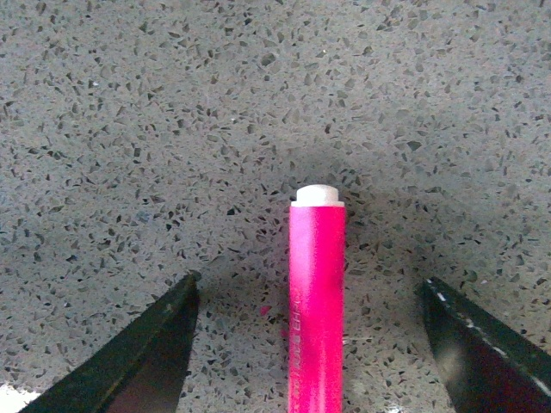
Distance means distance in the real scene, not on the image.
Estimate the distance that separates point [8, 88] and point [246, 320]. approximately 10.1 cm
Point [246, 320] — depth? approximately 10.2 cm
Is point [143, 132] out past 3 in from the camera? yes
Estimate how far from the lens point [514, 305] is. approximately 10.2 cm
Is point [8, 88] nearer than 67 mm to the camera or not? no
